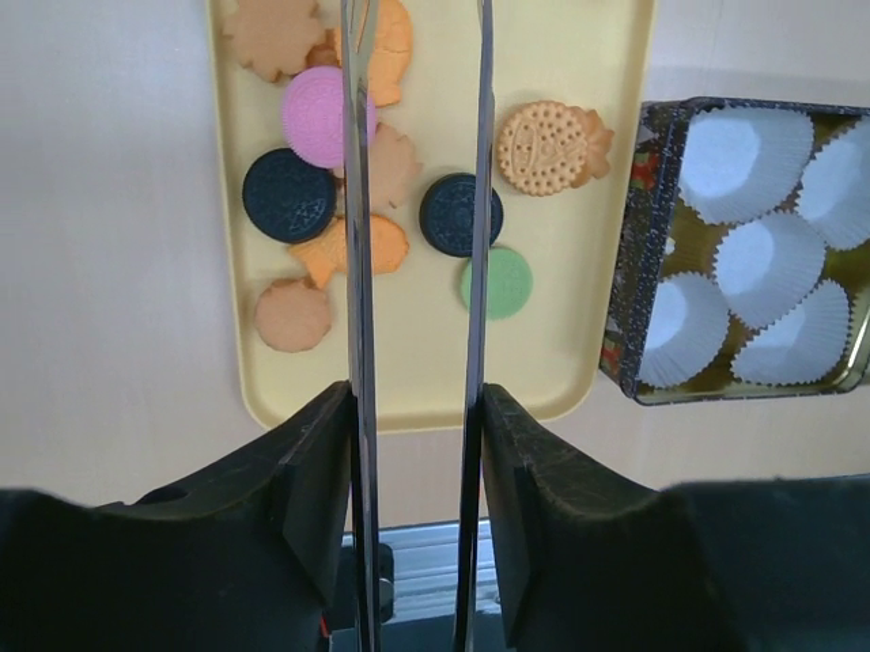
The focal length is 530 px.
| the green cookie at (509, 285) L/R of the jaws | right |
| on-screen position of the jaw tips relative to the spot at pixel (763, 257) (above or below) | below |
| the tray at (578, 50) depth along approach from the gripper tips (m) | 0.213 |
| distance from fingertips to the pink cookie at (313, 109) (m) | 0.166 |
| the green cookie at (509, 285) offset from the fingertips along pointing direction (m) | 0.140 |
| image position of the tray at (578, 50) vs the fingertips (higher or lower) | higher |
